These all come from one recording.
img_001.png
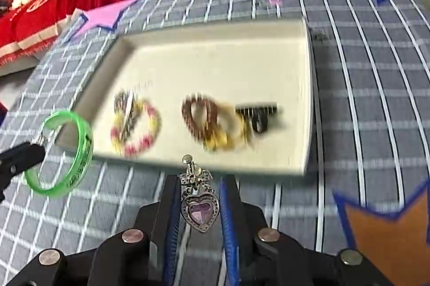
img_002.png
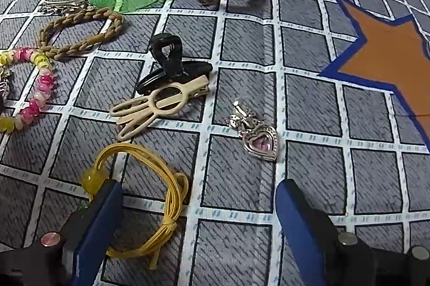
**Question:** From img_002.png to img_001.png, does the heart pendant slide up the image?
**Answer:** no

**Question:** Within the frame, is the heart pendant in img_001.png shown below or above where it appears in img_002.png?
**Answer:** below

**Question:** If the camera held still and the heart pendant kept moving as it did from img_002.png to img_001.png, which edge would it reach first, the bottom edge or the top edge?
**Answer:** the bottom edge

